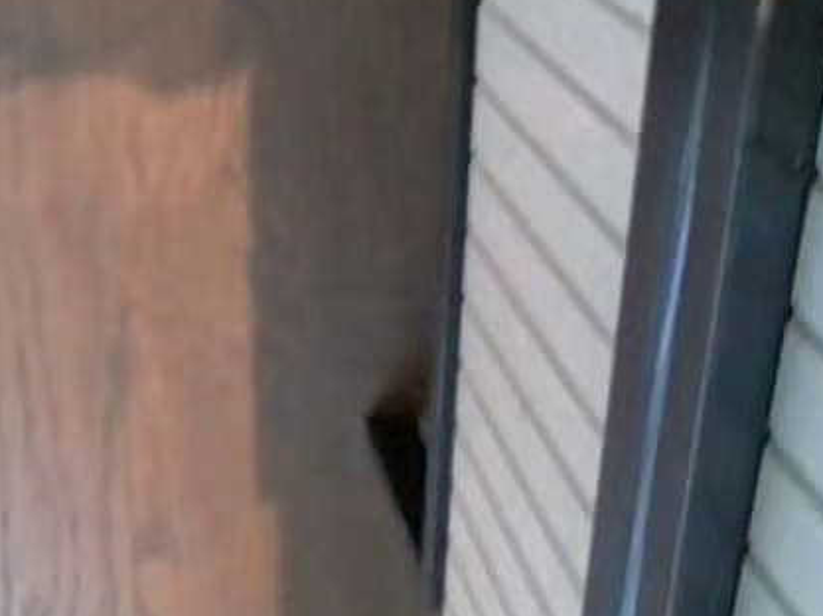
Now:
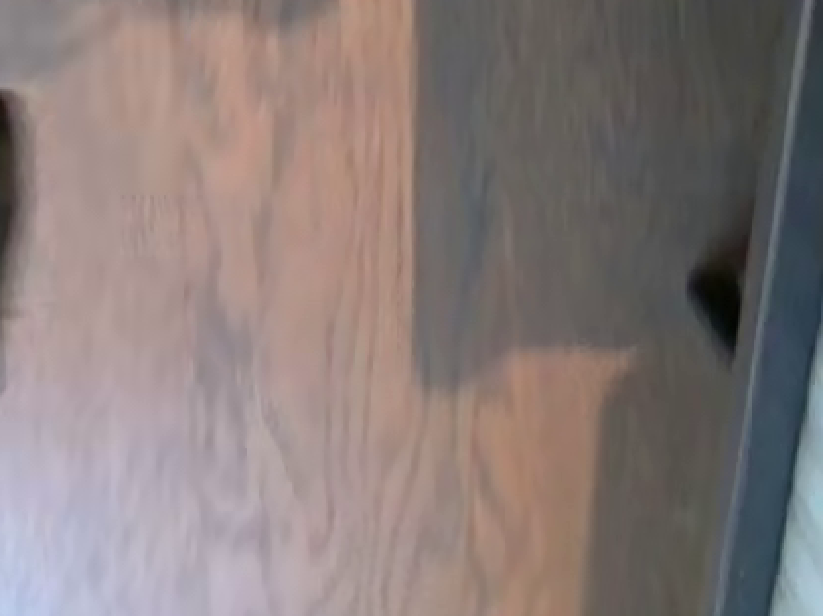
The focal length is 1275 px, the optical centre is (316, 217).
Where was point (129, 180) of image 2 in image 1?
out of view
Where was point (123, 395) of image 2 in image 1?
out of view
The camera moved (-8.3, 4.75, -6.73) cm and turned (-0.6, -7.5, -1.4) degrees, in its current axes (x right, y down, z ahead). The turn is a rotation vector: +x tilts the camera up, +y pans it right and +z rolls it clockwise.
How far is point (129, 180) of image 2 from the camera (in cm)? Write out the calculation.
In image 1: out of view, so can't triangulate
Estimated depth: about 53.6 cm
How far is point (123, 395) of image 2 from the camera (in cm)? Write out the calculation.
In image 1: out of view, so can't triangulate
Estimated depth: about 58.0 cm
